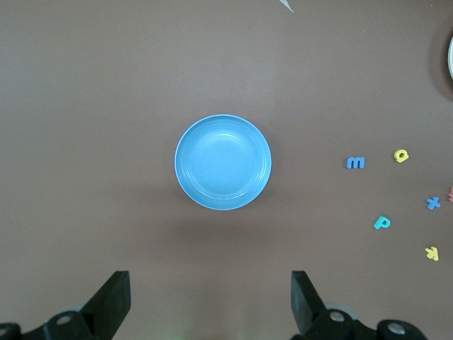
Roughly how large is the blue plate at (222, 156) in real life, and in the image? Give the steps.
Physical size ≈ 19.6 cm
Opposite edges: (223, 114), (223, 210)
Apparent size = 210 − 114 = 96 px
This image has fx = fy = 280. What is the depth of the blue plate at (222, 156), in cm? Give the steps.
Depth = focal length × physical size ÷ apparent size = 280 × 19.6 ÷ 96 = 57.2 cm
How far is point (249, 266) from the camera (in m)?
0.623
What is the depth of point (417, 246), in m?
0.626
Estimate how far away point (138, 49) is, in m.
0.540
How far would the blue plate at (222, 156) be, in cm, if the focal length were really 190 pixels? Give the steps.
Depth = focal length × physical size ÷ apparent size = 190 × 19.6 ÷ 96 = 38.8 cm
